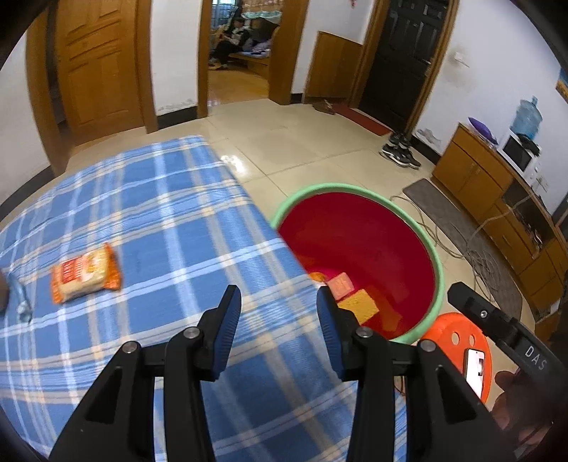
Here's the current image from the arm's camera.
Need to know the nearer one: the spot at pixel <209, 125> or the spot at pixel <299, 202>.

The spot at pixel <299, 202>.

Depth order question: does the spot at pixel <131, 297> come after the spot at pixel <275, 95> going away from the camera? Write 1 for yes and 0 for no.

0

From this vantage point, how far off is the spot at pixel <403, 77>?

5.5 ft.

